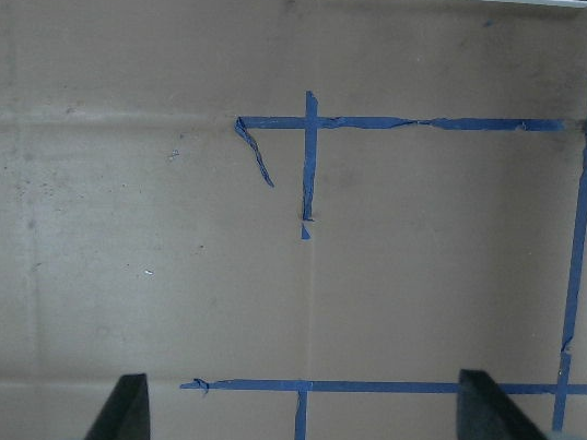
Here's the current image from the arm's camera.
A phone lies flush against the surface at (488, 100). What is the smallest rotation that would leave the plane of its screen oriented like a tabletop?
~0 degrees.

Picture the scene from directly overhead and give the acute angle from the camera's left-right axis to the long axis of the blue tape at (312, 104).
~88 degrees.

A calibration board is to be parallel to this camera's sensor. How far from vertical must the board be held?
~79 degrees.

